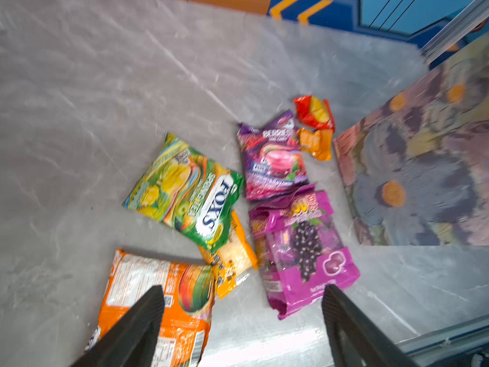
Which way would a fan aimed from the red sachet @ (313, 110) at the small yellow packet @ (233, 257) push the air, right or left as seen by the camera?
Answer:
left
When a scanner sweeps this picture from top to bottom, does it reach the red sachet @ (313, 110) earlier than the small yellow packet @ (233, 257)?
Answer:
yes
To carry something from the small yellow packet @ (233, 257) over to the orange sachet @ (314, 142), which direction in the camera image does the arm travel, left or right?
Answer:
right
